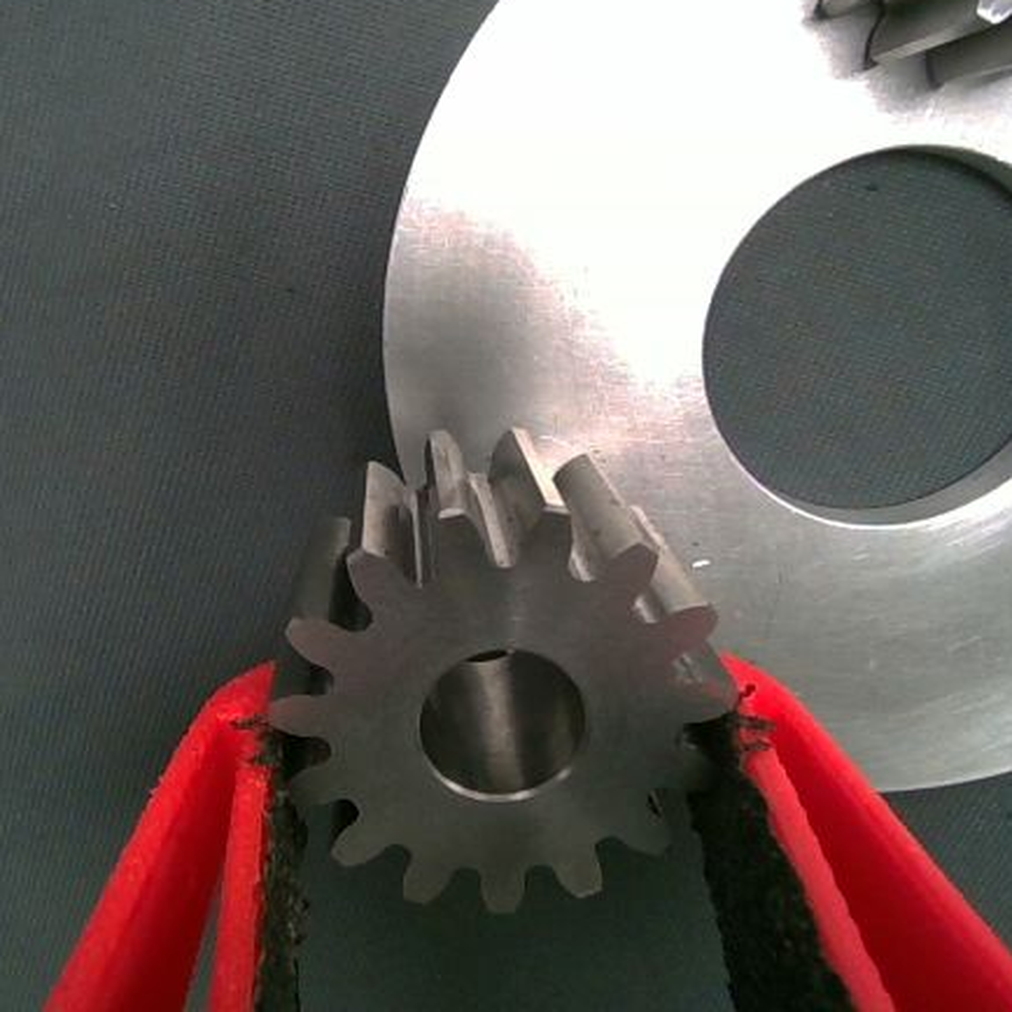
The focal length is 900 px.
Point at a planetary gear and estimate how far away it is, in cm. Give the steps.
Pixel: (504, 707)
Opposite edges: (404, 882), (607, 480)
Size in the image = sqrt((607 - 404)^2 + (882 - 480)^2) = 450 px
Physical size: about 4.3 cm
Distance from the camera = focal length * physical size / size in the image = 900 * 4.3 / 450 = 8.6 cm
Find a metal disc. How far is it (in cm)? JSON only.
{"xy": [654, 85], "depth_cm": 10.0}
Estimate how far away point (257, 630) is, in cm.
12.6
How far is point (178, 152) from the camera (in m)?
0.109
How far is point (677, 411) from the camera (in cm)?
11.0
